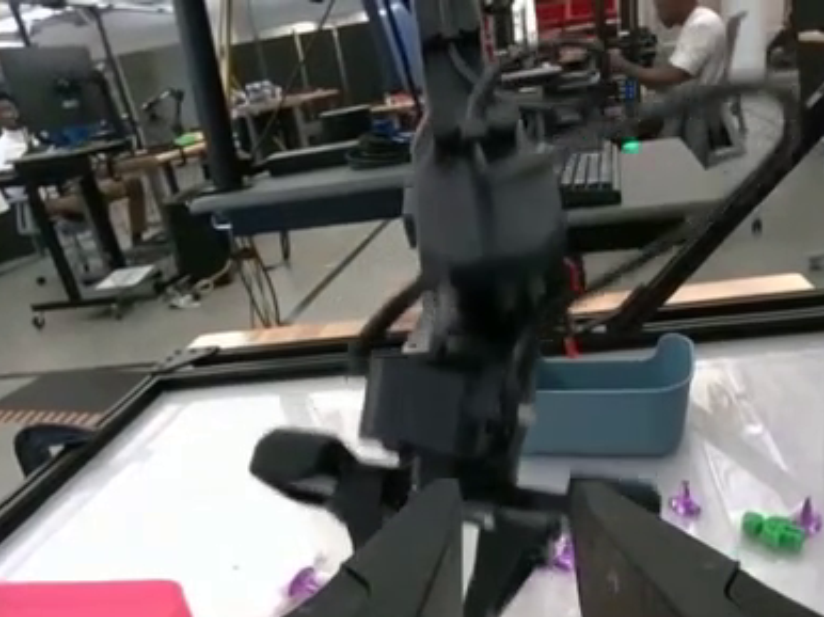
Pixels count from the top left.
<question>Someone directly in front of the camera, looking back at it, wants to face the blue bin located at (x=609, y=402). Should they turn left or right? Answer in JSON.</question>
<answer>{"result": "left"}</answer>
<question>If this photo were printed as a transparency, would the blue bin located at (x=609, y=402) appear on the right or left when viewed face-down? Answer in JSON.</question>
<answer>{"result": "left"}</answer>
